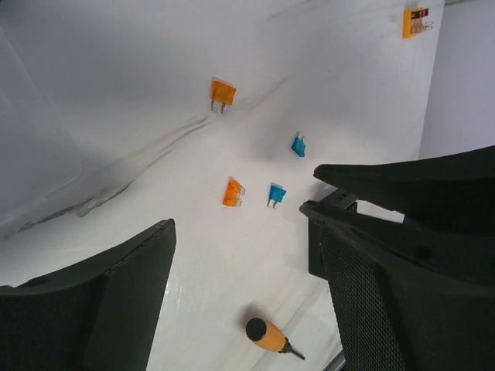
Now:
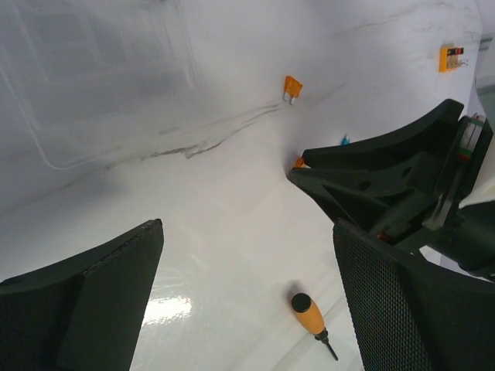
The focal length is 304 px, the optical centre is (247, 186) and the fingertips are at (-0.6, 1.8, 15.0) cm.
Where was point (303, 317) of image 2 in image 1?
[260, 343]
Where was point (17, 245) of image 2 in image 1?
out of view
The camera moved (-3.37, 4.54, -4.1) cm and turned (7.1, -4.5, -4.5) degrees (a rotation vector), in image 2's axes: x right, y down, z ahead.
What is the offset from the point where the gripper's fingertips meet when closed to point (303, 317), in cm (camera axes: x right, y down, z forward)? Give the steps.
Same point in image 1: (260, 343)
Lens distortion: small
With the camera's turn undone = (260, 343) rotated by (-7.1, 4.5, 4.5) degrees = (271, 397)
Parallax in y = 397 - 317 = 80 px
Pixels from centre = 397 - 186 = 211 px
Depth = (focal length * move down - pixels from centre * move ahead) / parallax = (304 * 4.54 - 211 * (-4.1)) / 80 = (1380.16 - (-865.1)) / 80 = 2245.26 / 80 = 28.1 cm
Right of the camera = (x - centre x) * depth / focal length = (303 - 247) * 28.1 / 304 = 5.2 cm
Down from the camera = (y - centre y) * depth / focal length = (317 - 186) * 28.1 / 304 = 12.1 cm
Offset = (right, down, depth) - fingertips = (5.2, 12.1, 28.1) - (-0.6, 1.8, 15.0) = (5.8, 10.3, 13.1) cm
Between the fingers? no
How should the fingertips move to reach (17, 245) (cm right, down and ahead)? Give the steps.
Same point in image 1: out of view, so can't triangulate
Depth by eye: about 13.6 cm
Right of the camera: about -10.5 cm
Down from the camera: about 2.7 cm
Offset = (right, down, depth) - fingertips = (-10.5, 2.7, 13.6) - (-0.6, 1.8, 15.0) = (-9.9, 0.9, -1.4) cm
Between the fingers? no
